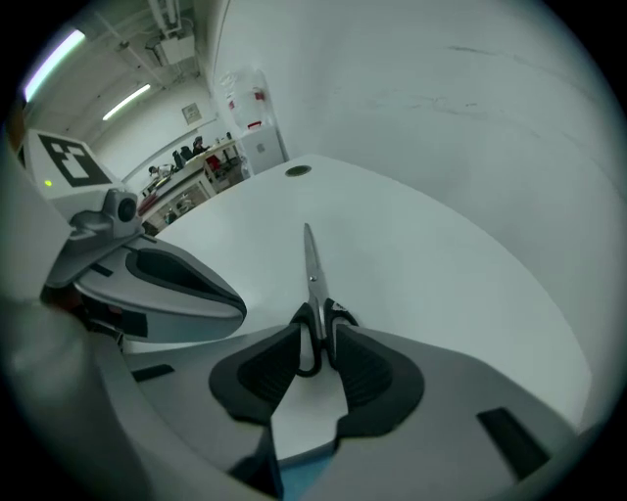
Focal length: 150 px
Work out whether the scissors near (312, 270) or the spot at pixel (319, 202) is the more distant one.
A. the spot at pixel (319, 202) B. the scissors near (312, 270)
A.
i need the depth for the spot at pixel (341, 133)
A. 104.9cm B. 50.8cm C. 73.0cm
B.
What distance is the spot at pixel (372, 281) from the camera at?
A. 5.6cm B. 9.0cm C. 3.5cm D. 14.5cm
D.
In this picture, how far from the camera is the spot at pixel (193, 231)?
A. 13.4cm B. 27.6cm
B.
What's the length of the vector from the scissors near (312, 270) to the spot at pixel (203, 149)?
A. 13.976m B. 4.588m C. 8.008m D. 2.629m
B.
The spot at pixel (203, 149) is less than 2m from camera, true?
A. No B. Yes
A.
